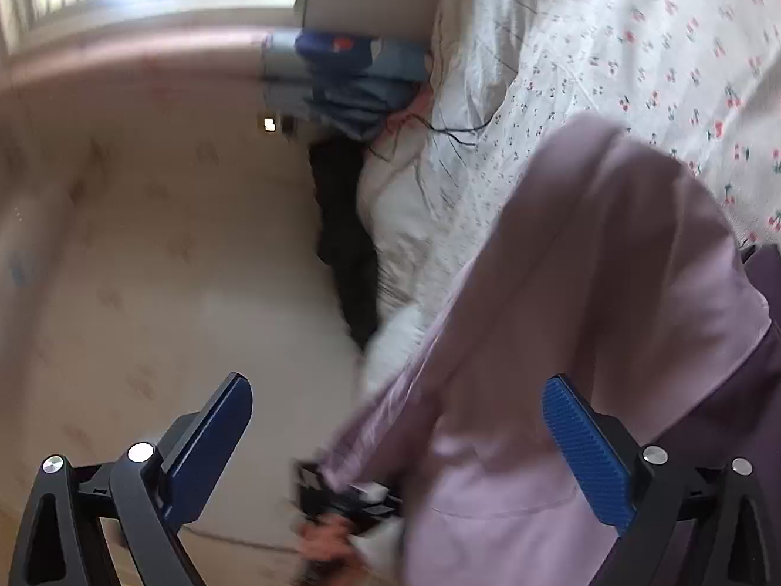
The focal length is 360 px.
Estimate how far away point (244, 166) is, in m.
1.388
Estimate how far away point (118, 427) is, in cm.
94.5
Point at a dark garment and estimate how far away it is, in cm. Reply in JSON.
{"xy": [345, 246], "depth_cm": 105.0}
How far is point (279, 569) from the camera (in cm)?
84.2
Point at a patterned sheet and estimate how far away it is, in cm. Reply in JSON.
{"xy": [538, 24], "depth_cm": 41.9}
